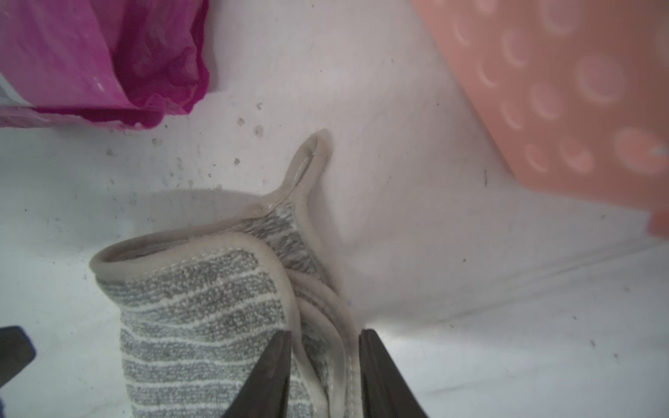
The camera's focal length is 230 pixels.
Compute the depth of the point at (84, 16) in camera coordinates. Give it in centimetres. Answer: The camera is 6.9 centimetres from the point at (84, 16).
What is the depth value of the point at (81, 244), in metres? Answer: 0.143 metres.
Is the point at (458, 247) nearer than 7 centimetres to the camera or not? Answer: nope
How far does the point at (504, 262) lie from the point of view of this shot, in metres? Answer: Depth: 0.100 metres.
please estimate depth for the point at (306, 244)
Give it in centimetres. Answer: 10.8 centimetres.
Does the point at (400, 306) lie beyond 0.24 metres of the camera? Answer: nope
